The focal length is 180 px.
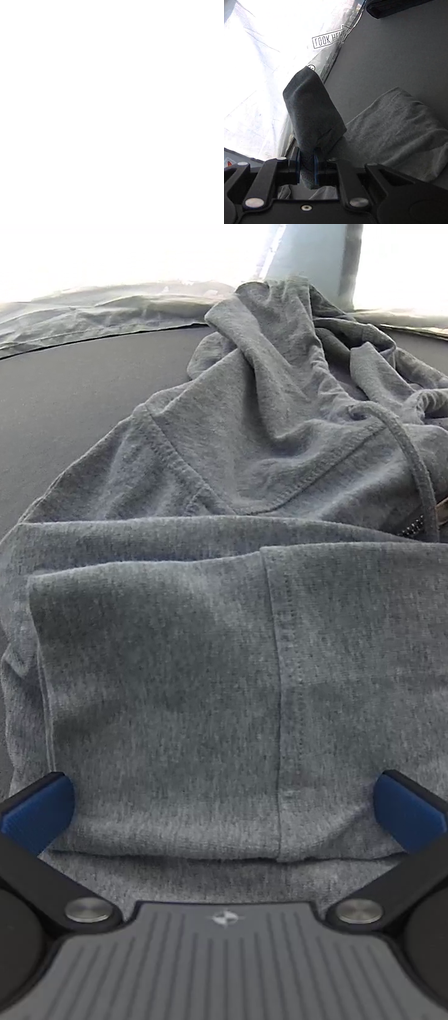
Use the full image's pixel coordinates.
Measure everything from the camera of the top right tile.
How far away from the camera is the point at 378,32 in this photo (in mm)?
388

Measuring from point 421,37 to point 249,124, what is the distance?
51.2 cm

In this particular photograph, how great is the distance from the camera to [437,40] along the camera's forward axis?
0.770 ft

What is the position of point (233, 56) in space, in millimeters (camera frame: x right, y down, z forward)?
(-283, -157, 423)

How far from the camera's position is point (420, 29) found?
273 millimetres

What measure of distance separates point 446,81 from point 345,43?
37.6cm

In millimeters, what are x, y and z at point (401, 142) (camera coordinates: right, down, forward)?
(74, 34, 187)

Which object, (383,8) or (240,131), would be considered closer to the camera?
(383,8)

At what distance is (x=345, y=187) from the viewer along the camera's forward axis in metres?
0.069

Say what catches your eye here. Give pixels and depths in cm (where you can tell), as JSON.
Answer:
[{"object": "table", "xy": [424, 56], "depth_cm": 25.1}, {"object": "bright plastic-covered window", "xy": [233, 49]}]

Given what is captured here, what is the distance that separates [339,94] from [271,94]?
0.216 meters

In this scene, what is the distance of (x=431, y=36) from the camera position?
0.247 meters

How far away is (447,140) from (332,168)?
143mm

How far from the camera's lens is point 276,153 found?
57.7cm

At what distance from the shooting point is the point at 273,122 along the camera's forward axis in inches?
21.26

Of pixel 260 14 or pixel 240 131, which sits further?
pixel 240 131

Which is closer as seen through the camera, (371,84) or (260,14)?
(371,84)

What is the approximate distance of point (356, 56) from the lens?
0.434 m
